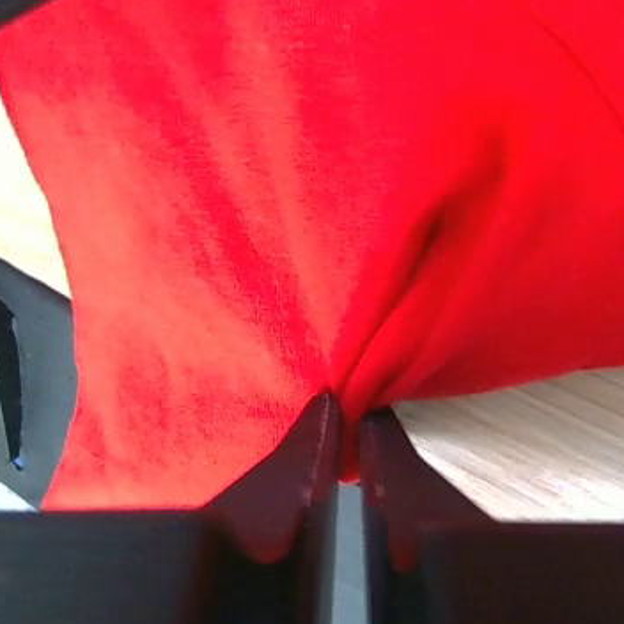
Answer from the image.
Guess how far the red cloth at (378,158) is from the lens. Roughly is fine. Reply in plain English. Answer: It's about 12 cm away.
